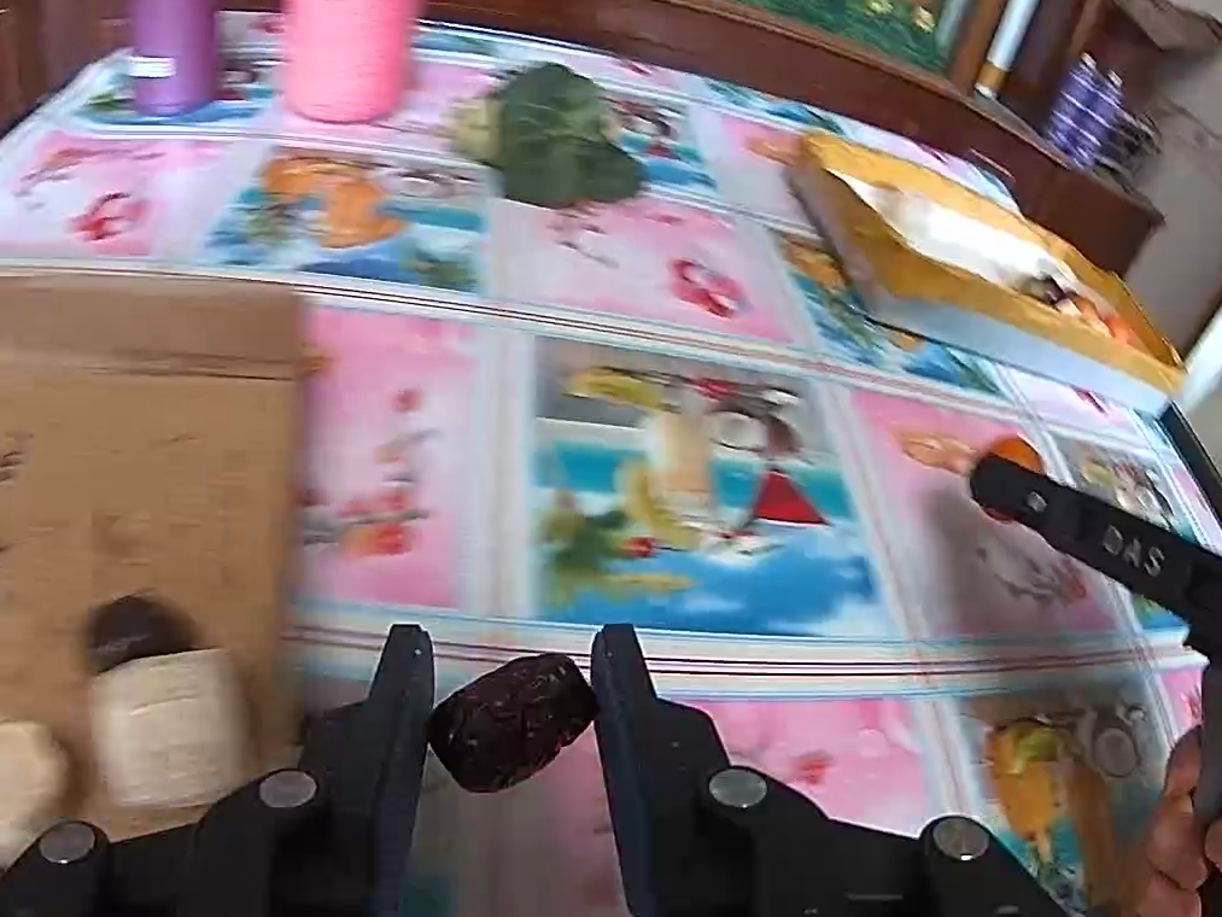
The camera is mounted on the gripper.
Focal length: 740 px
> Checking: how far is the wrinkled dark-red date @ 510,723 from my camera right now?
11.1 centimeters.
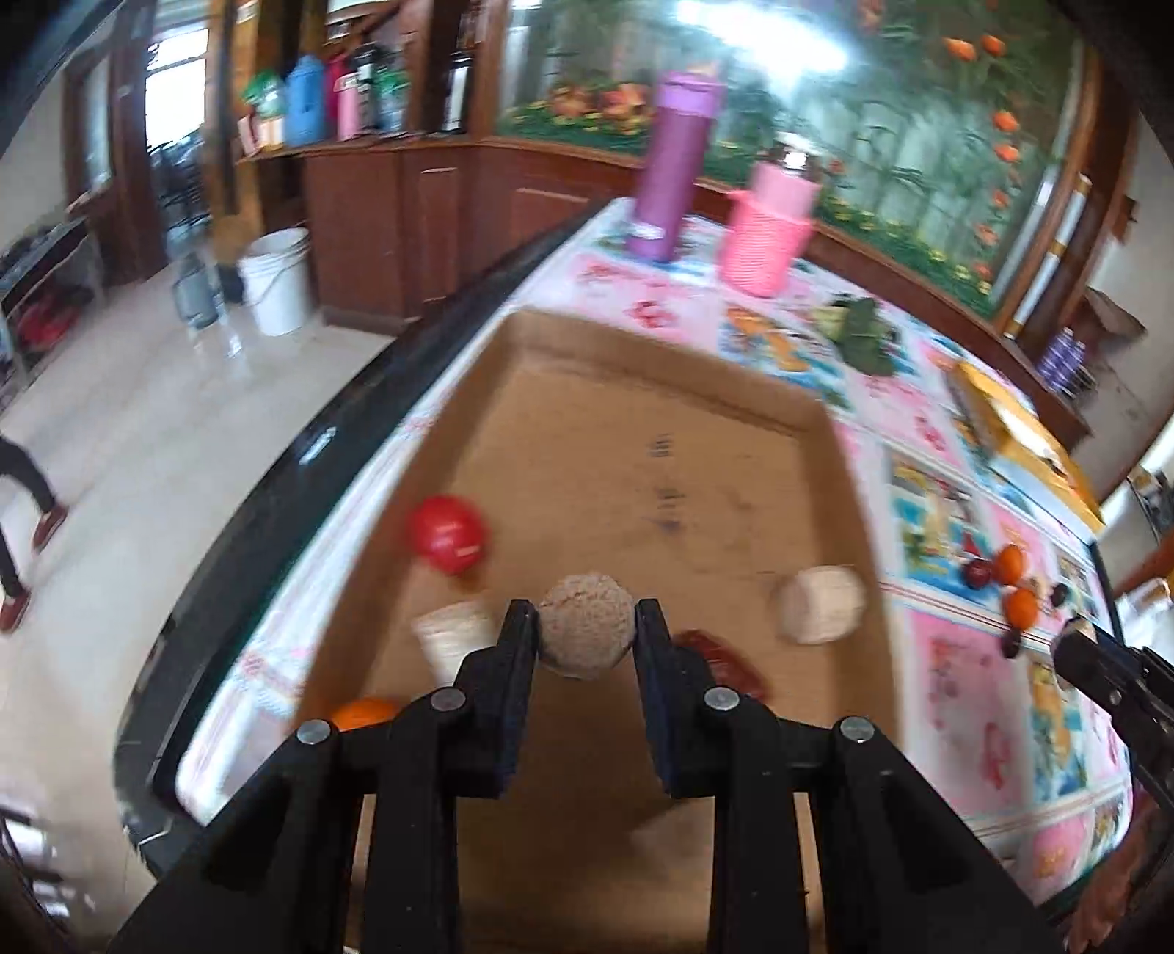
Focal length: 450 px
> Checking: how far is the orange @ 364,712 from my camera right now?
11.8 centimeters.
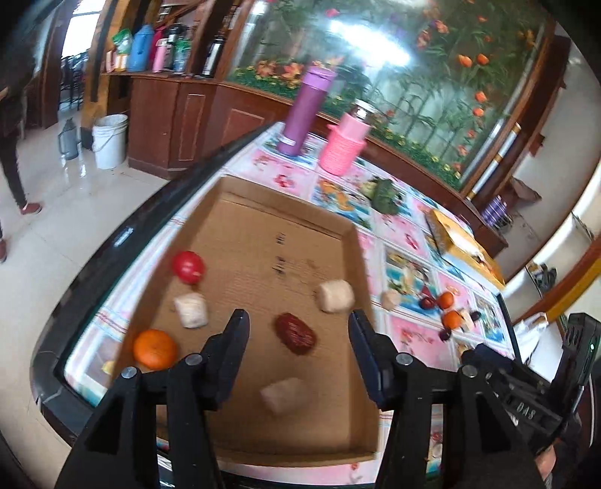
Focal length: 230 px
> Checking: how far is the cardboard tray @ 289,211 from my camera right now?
32.5 centimeters.
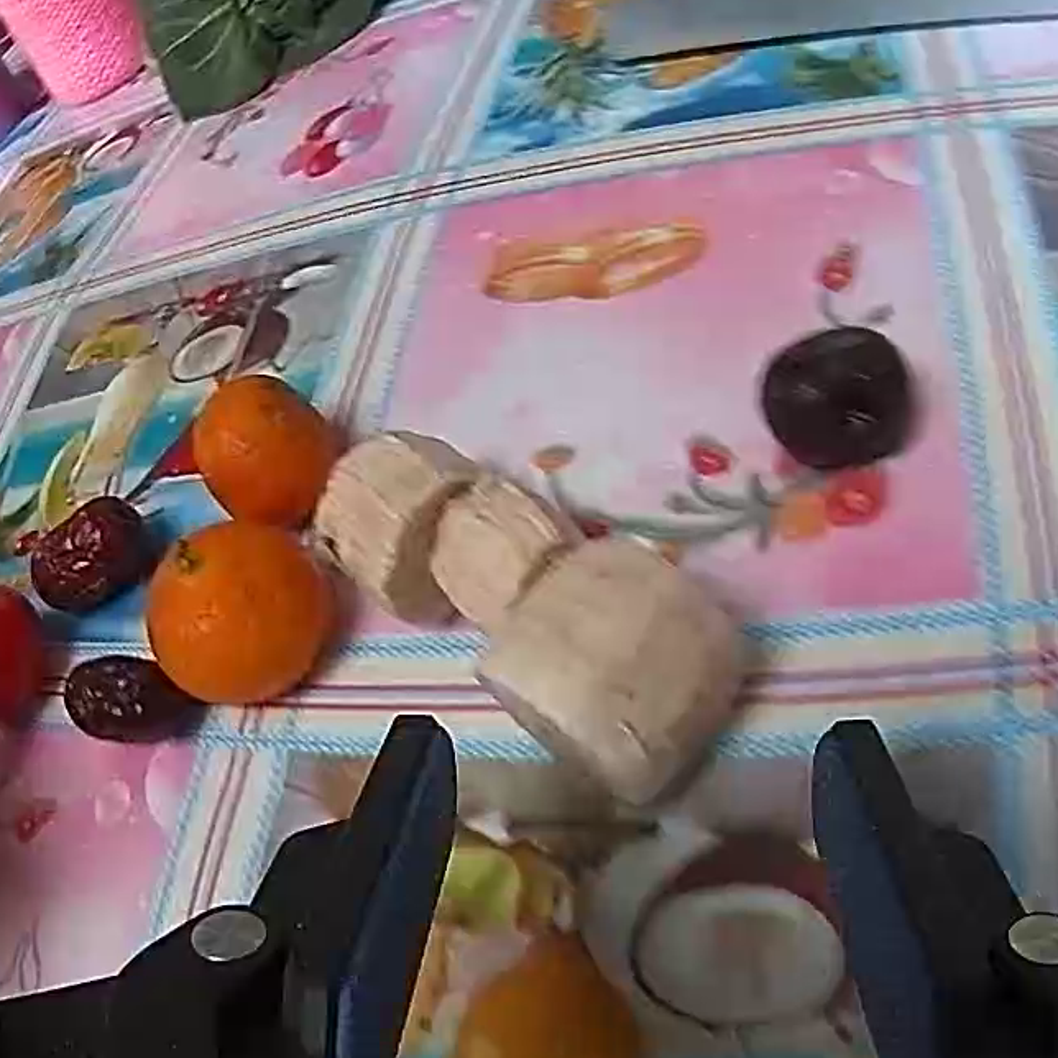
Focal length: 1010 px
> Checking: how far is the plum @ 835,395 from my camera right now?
16.7 centimeters.
